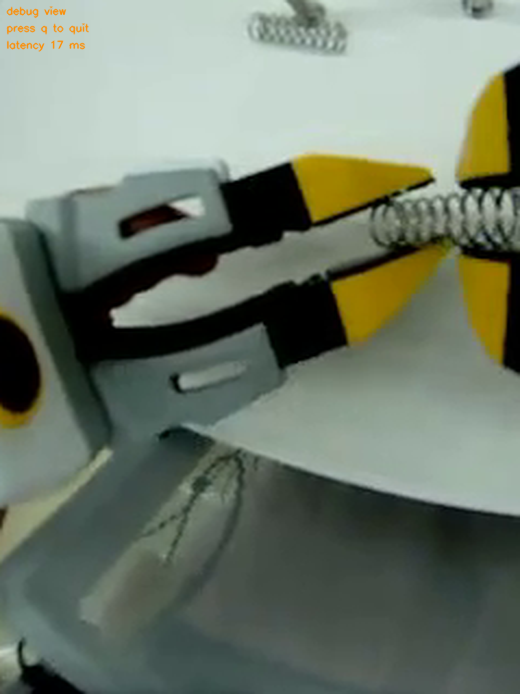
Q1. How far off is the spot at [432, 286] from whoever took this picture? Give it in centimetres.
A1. About 20.5 cm from the camera.

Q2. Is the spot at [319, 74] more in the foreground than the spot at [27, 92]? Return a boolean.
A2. true

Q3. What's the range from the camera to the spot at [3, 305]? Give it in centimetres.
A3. Somewhere near 9.6 cm.

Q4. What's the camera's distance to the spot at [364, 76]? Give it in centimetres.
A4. Depth: 19.2 cm.

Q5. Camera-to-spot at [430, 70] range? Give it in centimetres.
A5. I'd estimate 17.8 cm.

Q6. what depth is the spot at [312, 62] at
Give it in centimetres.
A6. 20.0 cm, roughly.

